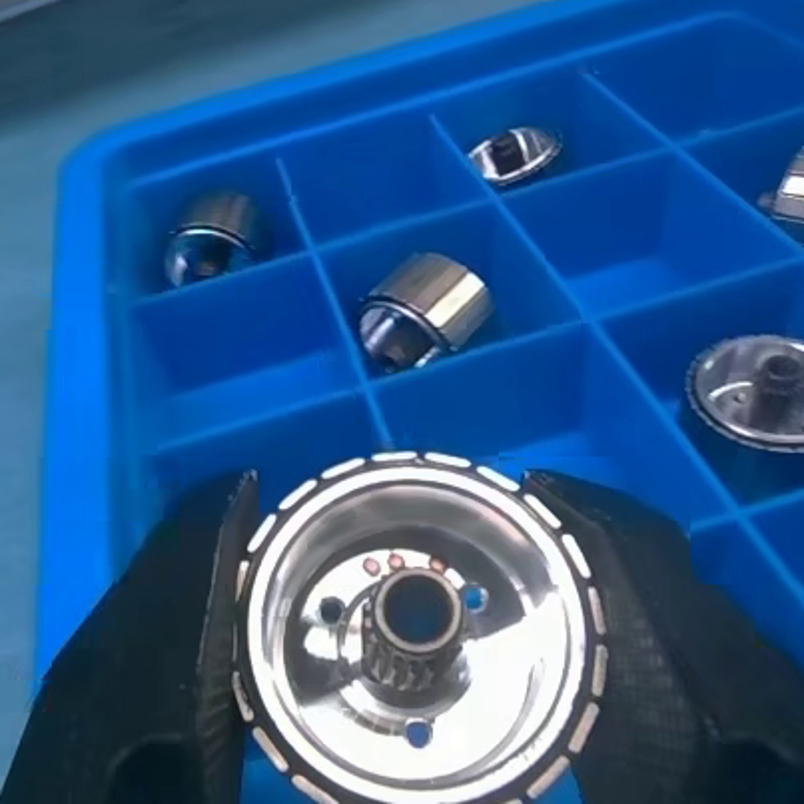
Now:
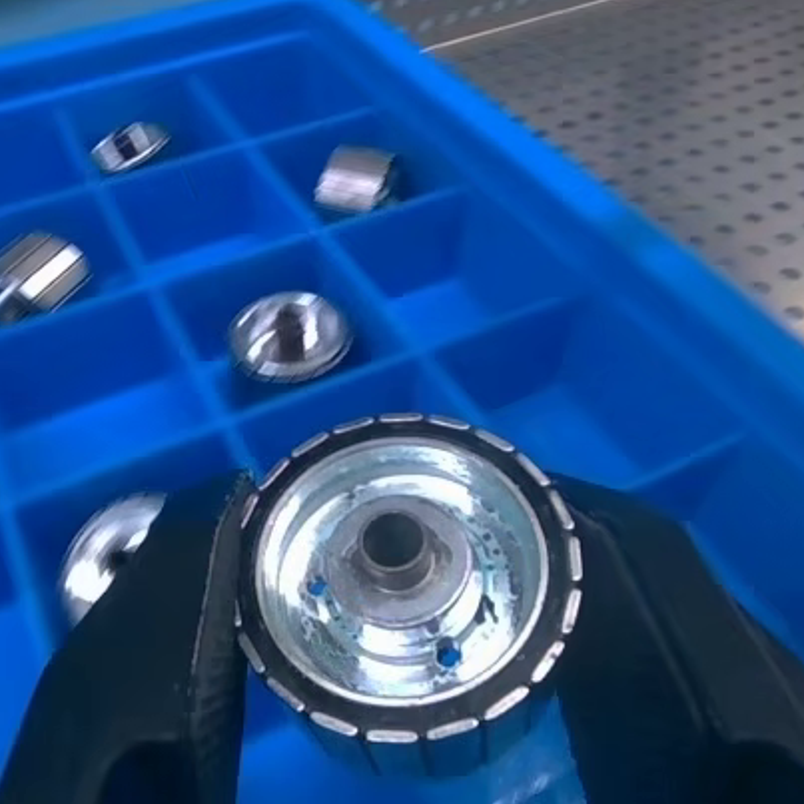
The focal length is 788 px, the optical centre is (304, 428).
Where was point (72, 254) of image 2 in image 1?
[476, 281]
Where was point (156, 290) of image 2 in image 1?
[597, 325]
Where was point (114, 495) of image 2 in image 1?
hidden
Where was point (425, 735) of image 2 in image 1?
on the gripper
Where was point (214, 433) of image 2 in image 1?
[720, 525]
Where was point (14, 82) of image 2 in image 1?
[390, 87]
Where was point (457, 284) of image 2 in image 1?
out of view
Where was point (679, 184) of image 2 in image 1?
out of view
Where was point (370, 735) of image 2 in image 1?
on the gripper
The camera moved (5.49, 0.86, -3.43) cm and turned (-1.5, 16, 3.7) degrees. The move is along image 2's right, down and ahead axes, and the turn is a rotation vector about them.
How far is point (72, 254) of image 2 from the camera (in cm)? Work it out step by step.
Same point in image 1: (476, 281)
Lens distortion: small
With the camera's turn undone = (476, 281) rotated by (1.5, -16, -3.7) degrees = (243, 259)
Shift in x = 243 - 72 = 171 px
Pixels from centre = 243 - 304 = -61 px
Depth = (focal length * move right - pixels from centre * move ahead) / shift = (788 * 5.49 - (-61) * (-3.43)) / 171 = (4326.12 - 209.23) / 171 = 4116.89 / 171 = 24.1 cm
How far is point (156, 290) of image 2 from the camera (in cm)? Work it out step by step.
Same point in image 1: (597, 325)
Lens distortion: small
With the camera's turn undone = (597, 325) rotated by (1.5, -16, -3.7) degrees = (358, 300)
Shift in x = 358 - 156 = 202 px
Pixels from centre = 358 - 304 = 54 px
Depth = (focal length * move right - pixels from centre * move ahead) / shift = (788 * 5.49 - 54 * (-3.43)) / 202 = (4326.12 - (-185.22)) / 202 = 4511.34 / 202 = 22.3 cm
